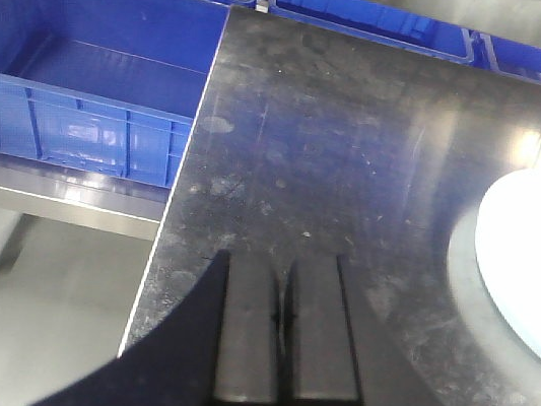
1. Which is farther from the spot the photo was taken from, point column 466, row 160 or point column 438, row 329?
point column 466, row 160
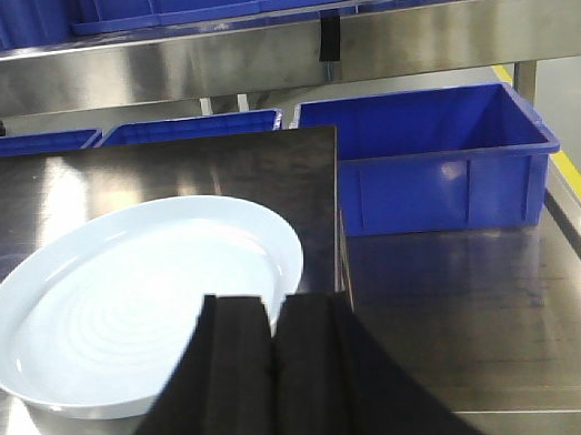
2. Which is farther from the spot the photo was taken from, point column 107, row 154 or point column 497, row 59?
point column 107, row 154
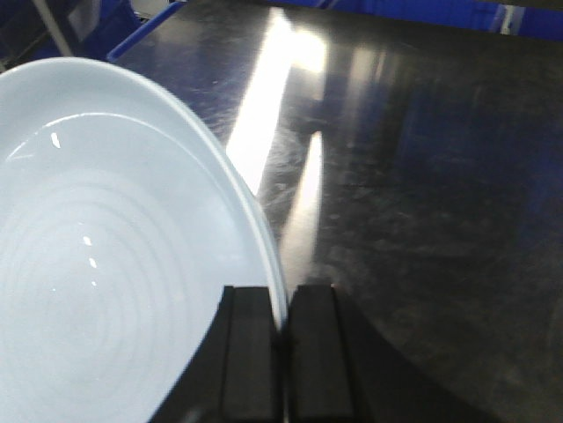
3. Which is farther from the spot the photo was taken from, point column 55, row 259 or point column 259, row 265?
point column 55, row 259
